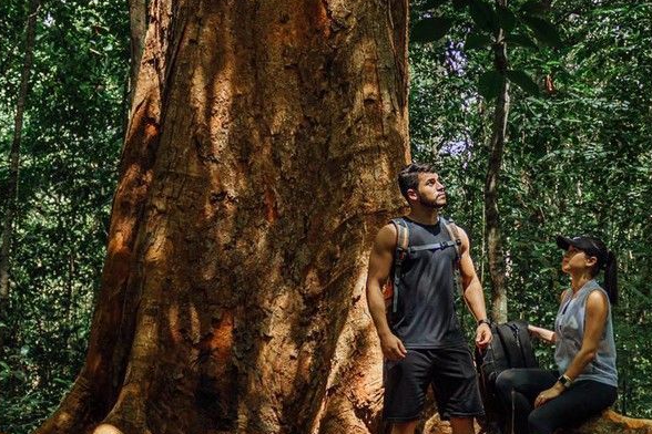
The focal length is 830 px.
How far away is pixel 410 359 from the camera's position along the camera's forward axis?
189 inches

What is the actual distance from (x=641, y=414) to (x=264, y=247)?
7459mm

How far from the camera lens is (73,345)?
40.7ft

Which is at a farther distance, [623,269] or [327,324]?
[623,269]

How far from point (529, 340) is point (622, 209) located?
17.7ft

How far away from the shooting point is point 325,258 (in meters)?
5.70

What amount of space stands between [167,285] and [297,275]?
0.85m

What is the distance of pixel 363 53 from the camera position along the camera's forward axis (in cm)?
589

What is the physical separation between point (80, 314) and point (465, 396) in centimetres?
1471

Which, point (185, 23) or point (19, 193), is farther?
point (19, 193)

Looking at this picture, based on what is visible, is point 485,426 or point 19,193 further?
point 19,193

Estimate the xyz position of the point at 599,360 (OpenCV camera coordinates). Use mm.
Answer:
(1706, 899, 4987)

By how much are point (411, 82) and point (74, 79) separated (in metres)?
5.30

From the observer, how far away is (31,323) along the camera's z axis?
14472 millimetres

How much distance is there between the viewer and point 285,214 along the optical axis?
5.80 metres

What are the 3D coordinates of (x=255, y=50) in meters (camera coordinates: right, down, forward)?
(-0.49, -1.18, 5.98)

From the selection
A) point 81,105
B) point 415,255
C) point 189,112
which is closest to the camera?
point 415,255

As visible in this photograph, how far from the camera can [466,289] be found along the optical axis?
5187 millimetres

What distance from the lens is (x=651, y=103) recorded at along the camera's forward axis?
30.5 ft

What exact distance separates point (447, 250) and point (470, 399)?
0.91 metres

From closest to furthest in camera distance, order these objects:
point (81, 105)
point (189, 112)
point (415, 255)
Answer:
point (415, 255)
point (189, 112)
point (81, 105)

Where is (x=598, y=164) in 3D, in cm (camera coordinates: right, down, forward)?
(332, -65, 979)

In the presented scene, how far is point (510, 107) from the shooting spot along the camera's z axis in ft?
31.9
